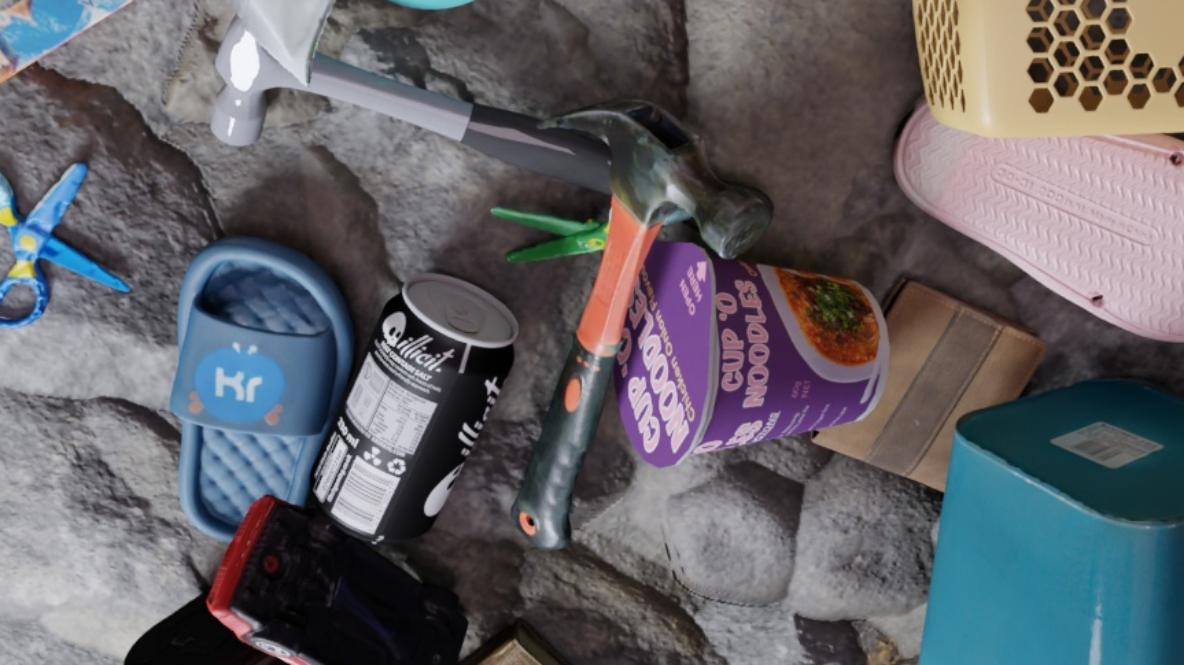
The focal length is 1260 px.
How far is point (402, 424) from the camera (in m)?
0.690
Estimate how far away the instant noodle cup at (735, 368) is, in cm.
69.3
